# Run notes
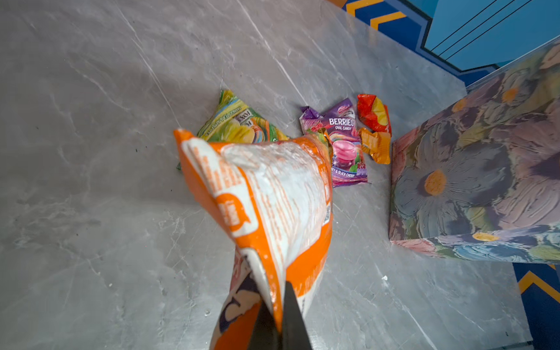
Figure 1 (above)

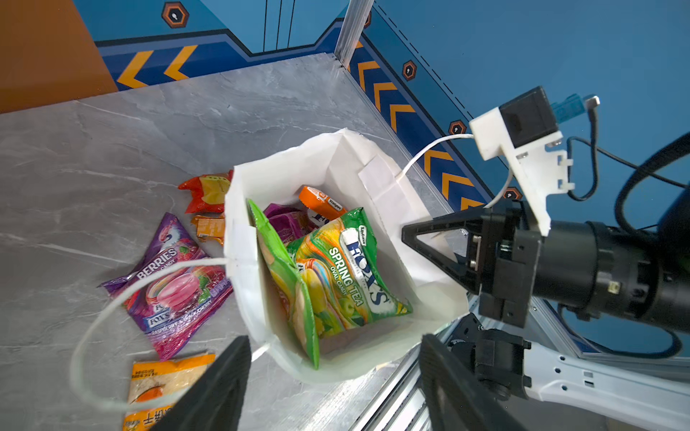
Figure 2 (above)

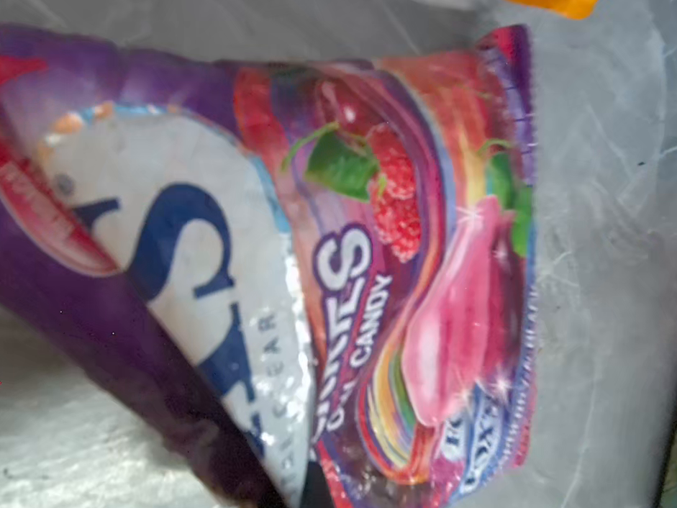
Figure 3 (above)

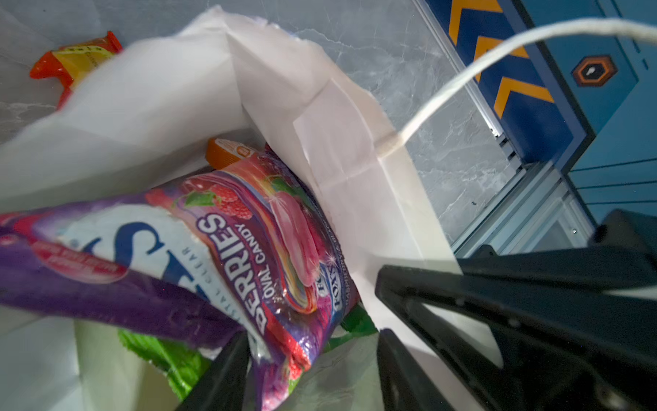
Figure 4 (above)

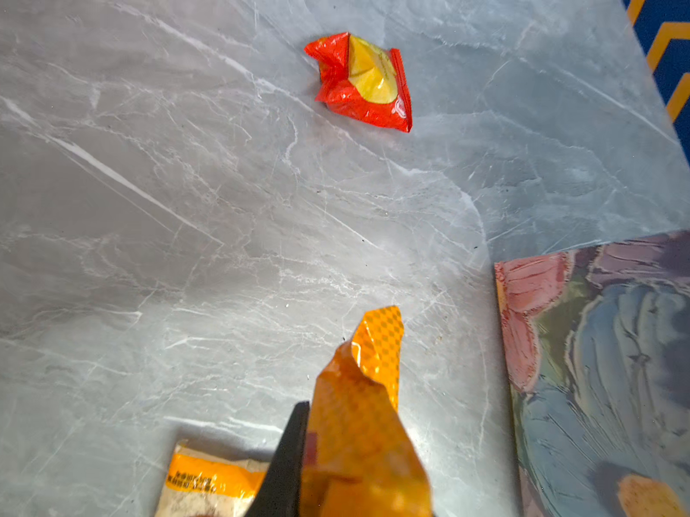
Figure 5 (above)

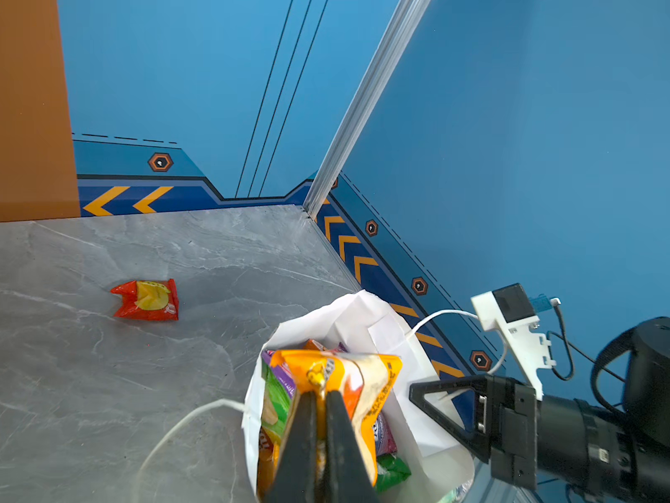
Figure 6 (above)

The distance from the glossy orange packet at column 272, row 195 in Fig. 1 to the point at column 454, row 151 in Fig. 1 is 0.356 m.
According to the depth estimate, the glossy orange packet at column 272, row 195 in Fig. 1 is 0.085 m from the camera.
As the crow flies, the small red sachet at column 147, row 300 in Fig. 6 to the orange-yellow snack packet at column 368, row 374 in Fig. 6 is 0.461 m.
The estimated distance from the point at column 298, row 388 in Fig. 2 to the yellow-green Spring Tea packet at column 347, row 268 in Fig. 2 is 0.245 m.
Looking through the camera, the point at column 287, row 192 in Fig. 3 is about 0.083 m away.
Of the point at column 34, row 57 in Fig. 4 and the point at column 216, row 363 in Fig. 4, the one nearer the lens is the point at column 216, row 363 in Fig. 4.
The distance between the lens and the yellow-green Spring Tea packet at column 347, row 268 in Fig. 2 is 0.266 m.
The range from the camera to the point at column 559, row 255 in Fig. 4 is 0.091 m.
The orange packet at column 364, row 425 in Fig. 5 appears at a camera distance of 0.069 m.
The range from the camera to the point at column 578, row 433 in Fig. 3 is 0.230 m.
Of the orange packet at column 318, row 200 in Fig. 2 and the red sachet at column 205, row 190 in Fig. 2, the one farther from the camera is the red sachet.
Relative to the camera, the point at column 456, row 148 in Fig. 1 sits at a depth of 0.320 m.
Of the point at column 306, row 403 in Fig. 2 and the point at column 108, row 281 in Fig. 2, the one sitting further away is the point at column 306, row 403 in Fig. 2.
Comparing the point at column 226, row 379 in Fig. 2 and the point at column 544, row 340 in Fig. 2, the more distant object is the point at column 544, row 340 in Fig. 2.
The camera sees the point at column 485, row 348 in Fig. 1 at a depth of 0.449 m.
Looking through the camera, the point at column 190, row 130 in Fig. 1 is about 0.306 m away.
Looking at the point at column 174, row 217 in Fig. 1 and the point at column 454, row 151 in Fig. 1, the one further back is the point at column 454, row 151 in Fig. 1.
